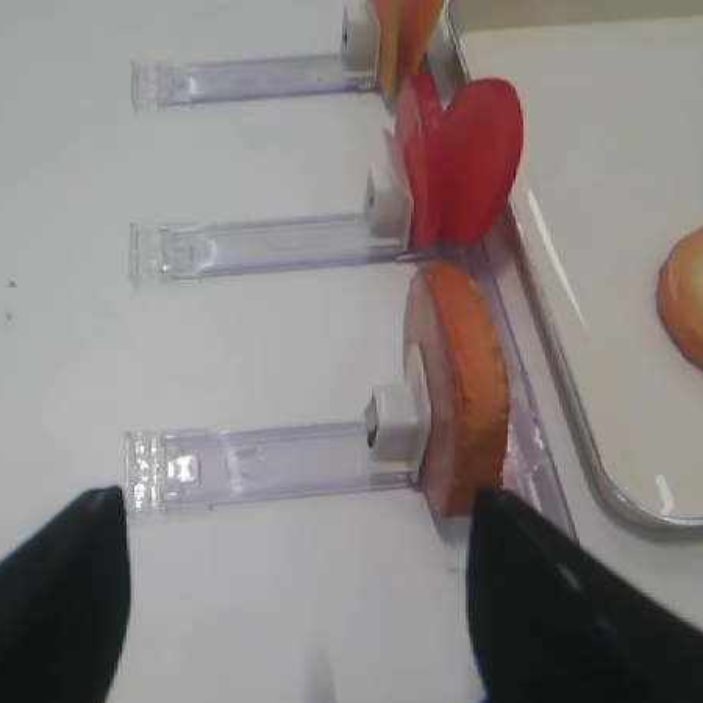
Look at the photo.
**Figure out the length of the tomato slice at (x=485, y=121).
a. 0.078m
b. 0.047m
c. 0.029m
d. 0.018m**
a. 0.078m

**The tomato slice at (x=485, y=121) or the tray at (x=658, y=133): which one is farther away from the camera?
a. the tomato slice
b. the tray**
b. the tray

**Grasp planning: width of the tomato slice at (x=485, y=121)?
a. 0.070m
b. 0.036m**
b. 0.036m

